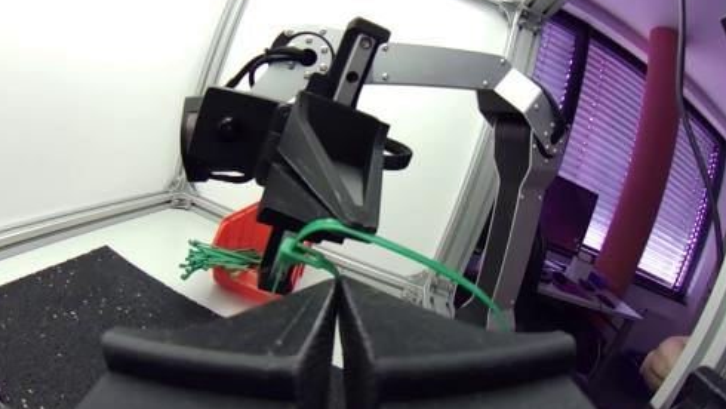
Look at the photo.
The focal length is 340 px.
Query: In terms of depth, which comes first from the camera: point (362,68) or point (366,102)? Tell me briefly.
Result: Point (362,68), by the look of it.
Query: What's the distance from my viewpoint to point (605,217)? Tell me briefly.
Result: The camera is 2.327 m from point (605,217).
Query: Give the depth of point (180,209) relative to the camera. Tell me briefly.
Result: Estimated at 0.803 m.
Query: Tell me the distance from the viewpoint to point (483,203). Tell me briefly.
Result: It's roughly 0.742 m from the lens.
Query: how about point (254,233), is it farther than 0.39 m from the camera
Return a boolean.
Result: True
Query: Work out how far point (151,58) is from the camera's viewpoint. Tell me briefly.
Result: Somewhere near 0.575 m.
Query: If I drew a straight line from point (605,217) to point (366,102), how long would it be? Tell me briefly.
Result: That's roughly 2.614 m.
